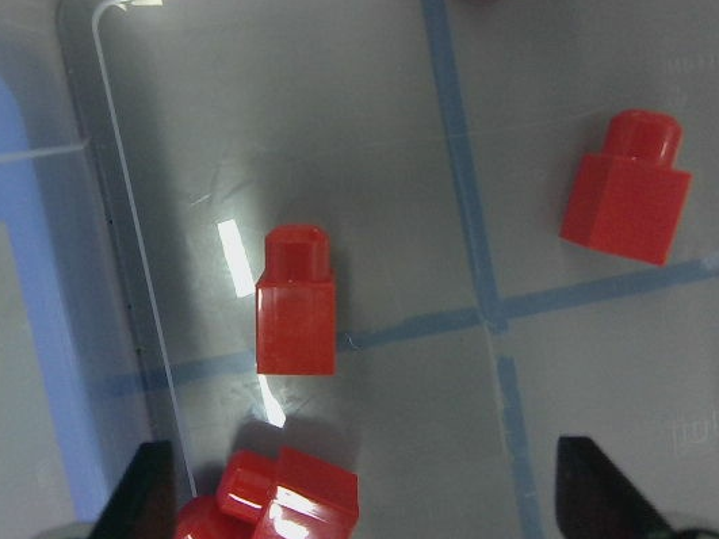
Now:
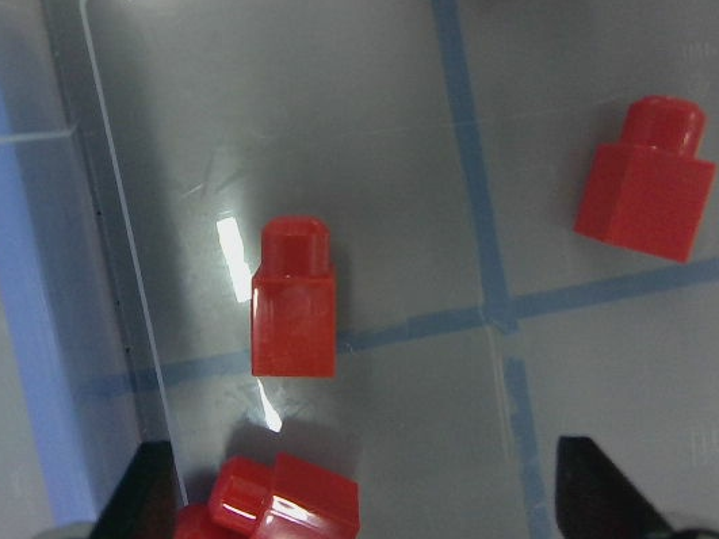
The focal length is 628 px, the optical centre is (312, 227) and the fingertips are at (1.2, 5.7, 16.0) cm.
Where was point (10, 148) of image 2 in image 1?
[28, 163]
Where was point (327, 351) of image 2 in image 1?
[327, 350]
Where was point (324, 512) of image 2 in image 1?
[325, 501]
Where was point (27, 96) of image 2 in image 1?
[43, 113]
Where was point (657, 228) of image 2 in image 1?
[636, 233]
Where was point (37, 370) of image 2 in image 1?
[56, 370]
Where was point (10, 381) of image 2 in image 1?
[33, 380]
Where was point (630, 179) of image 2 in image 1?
[611, 188]
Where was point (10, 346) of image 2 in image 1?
[32, 348]
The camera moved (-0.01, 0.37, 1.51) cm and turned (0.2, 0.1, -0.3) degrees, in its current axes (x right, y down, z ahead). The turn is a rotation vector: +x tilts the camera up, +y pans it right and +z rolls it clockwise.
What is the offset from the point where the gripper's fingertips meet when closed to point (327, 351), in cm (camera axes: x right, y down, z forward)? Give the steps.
In image 1: (327, 350)
Lens distortion: small
Corrected for the turn = (327, 350) rotated by (-0.2, -0.1, 0.3) degrees = (325, 352)
Shift in x = 325 - 327 = -2 px, too small to triangulate
Depth ≈ 23.0 cm
Right of the camera = (x - centre x) × depth / focal length = (327 - 312) × 23.0 / 628 = 0.5 cm
Down from the camera = (y - centre y) × depth / focal length = (351 - 227) × 23.0 / 628 = 4.5 cm
From the fingertips = (right, down, depth) - fingertips = (0.5, 4.5, 23.0) - (1.2, 5.7, 16.0) = (-0.7, -1.2, 7.0) cm
Would the fingertips close on that exact spot? no
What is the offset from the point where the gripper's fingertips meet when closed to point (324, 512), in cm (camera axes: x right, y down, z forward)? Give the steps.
In image 1: (325, 501)
Lens distortion: small
Corrected for the turn = (325, 501) rotated by (-0.2, -0.1, 0.3) degrees = (322, 504)
Shift in y = 504 - 512 = -8 px, too small to triangulate
Depth ≈ 24.2 cm
Right of the camera = (x - centre x) × depth / focal length = (324 - 312) × 24.2 / 628 = 0.5 cm
Down from the camera = (y - centre y) × depth / focal length = (512 - 227) × 24.2 / 628 = 11.0 cm
From the fingertips = (right, down, depth) - fingertips = (0.5, 11.0, 24.2) - (1.2, 5.7, 16.0) = (-0.7, 5.3, 8.2) cm
Would the fingertips close on that exact spot? no
